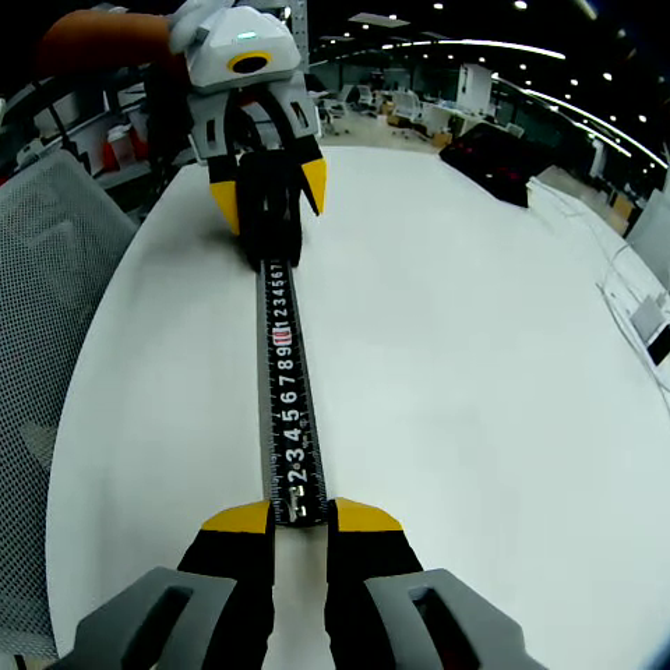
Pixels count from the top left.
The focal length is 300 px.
Wider than 1 centimeter? I mean the tape measure. Answer: Yes
